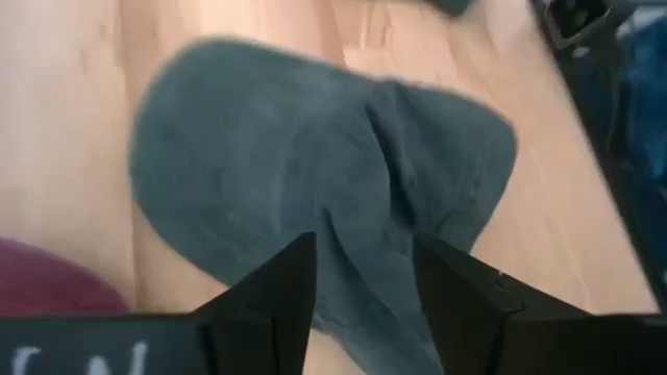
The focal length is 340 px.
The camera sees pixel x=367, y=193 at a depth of 175 millimeters.
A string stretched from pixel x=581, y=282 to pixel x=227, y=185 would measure 249 millimeters.
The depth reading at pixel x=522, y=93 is 278 millimeters.
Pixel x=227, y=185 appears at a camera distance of 173 millimeters.
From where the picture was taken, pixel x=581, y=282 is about 238 millimeters away.
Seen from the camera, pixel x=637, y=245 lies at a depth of 263 millimeters.
